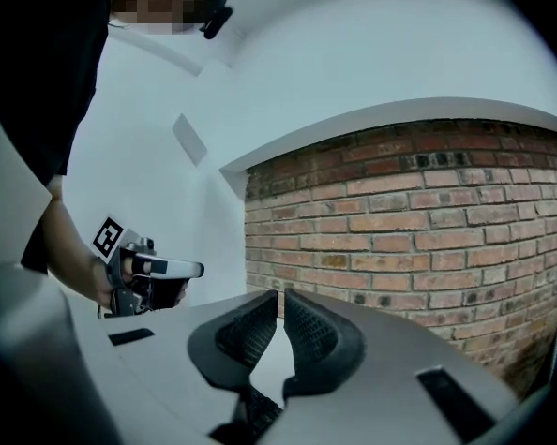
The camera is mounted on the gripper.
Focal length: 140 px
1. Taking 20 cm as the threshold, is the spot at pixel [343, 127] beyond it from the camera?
Yes.
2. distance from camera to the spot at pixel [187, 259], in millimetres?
Roughly 545 mm.
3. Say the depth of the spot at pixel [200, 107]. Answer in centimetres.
Roughly 53.1 cm.
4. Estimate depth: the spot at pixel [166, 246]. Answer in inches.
Roughly 19.6 in.
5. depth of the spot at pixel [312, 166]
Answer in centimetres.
Roughly 53.3 cm.
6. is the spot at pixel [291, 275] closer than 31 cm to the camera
No.
